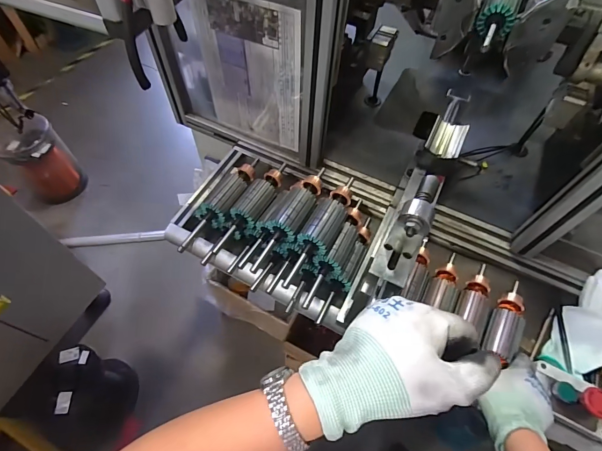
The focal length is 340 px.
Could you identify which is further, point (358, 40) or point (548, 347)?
point (358, 40)

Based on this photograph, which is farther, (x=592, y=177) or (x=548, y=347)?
(x=548, y=347)

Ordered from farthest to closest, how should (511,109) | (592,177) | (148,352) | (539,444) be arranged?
1. (148,352)
2. (511,109)
3. (592,177)
4. (539,444)

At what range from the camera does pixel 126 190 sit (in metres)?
1.91

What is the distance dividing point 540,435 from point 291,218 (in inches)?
16.65

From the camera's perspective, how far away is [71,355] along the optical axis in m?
1.05

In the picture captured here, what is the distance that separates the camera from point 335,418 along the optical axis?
9.51 inches

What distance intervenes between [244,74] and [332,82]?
0.17 meters

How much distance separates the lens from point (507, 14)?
1.765 ft

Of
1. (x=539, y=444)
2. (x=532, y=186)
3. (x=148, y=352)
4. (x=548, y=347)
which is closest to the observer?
(x=539, y=444)

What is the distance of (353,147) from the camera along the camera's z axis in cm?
80.0

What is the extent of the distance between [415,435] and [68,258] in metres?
1.33

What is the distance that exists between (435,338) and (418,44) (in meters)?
0.92

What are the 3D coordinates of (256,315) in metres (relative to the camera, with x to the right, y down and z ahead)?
(-0.159, 0.317, 1.217)

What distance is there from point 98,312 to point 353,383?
4.773 ft

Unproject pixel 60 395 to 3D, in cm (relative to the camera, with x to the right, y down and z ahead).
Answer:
(-70.7, 49.8, 98.9)

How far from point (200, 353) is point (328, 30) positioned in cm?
122.5

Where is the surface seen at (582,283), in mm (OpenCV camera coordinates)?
(495, 102, 628)

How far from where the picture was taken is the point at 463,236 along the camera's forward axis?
67.3cm

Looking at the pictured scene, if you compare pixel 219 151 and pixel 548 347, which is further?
pixel 219 151

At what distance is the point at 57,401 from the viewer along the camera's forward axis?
3.223 ft

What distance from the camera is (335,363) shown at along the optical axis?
26.2 centimetres

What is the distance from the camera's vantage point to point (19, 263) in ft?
3.11
